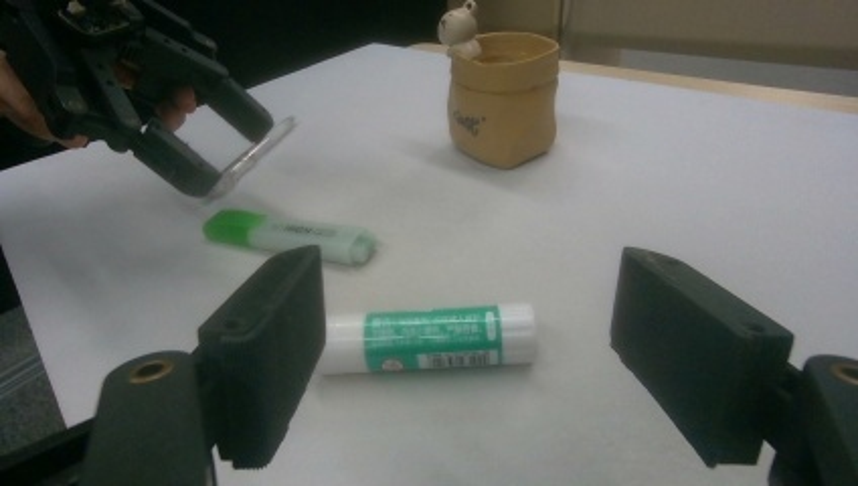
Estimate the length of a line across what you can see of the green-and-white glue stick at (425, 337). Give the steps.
Real span: about 2.4 cm
Edge pixels: (424, 311), (428, 369)
Span in the image = sqrt((428 - 424)^2 + (369 - 311)^2) = 58 px
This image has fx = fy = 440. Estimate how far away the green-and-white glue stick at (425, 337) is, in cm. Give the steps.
Distance from the camera = focal length * real span / span in the image = 440 * 2.4 / 58 = 18.2 cm
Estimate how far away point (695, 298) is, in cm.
7.5
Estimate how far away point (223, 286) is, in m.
0.258
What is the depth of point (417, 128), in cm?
40.2
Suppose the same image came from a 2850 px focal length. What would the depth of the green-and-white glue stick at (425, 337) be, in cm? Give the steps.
Distance from the camera = focal length * real span / span in the image = 2850 * 2.4 / 58 = 117.9 cm
